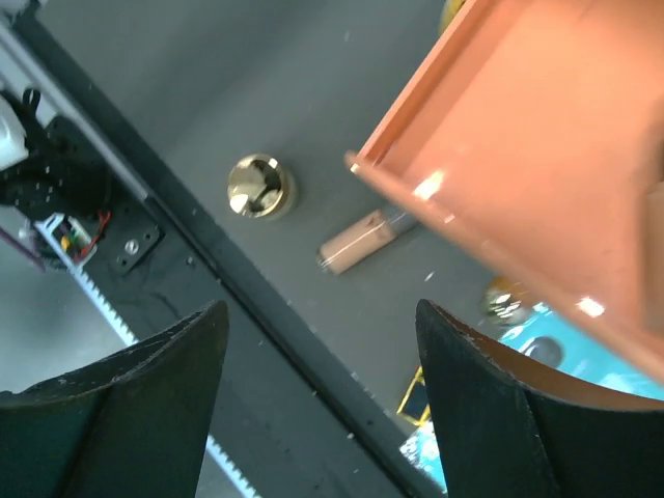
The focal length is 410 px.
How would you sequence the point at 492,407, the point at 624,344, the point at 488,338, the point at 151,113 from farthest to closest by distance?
1. the point at 151,113
2. the point at 624,344
3. the point at 488,338
4. the point at 492,407

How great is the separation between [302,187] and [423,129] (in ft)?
0.703

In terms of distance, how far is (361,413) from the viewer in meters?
0.405

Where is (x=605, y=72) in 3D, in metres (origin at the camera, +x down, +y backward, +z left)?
(-0.084, -0.188, -0.128)

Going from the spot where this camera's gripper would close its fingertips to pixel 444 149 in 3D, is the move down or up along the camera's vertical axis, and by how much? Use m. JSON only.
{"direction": "up", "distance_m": 0.073}

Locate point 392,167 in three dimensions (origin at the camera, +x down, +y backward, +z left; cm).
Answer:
(-4.4, -21.3, -3.2)

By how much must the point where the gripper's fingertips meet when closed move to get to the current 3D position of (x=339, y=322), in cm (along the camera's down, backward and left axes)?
(4.8, -24.8, -1.1)

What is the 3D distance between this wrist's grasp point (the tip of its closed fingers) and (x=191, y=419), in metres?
0.059

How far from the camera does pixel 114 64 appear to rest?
460 millimetres

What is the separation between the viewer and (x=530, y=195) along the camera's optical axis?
197mm

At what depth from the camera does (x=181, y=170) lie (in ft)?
1.434

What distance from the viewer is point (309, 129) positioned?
40.8cm

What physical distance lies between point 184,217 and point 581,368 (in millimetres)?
418

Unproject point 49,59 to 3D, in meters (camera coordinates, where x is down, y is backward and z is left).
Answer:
(-0.235, -0.490, 0.345)

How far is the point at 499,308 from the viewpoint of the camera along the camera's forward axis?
36.6 cm

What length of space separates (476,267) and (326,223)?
148 mm

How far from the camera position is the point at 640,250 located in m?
0.184

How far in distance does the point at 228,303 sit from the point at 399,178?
10.58 inches

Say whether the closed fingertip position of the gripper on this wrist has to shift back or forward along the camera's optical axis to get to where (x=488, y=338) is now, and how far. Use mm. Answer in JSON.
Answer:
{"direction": "back", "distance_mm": 44}

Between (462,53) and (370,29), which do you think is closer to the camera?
(462,53)

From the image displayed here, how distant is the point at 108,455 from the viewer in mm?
67

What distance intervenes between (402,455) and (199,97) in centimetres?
42.4

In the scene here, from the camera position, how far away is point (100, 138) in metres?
0.459

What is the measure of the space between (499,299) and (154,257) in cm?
35.3

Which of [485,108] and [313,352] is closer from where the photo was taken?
[485,108]

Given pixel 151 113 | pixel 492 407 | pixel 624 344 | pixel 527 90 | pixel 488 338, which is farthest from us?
pixel 151 113

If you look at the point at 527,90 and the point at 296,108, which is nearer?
the point at 527,90
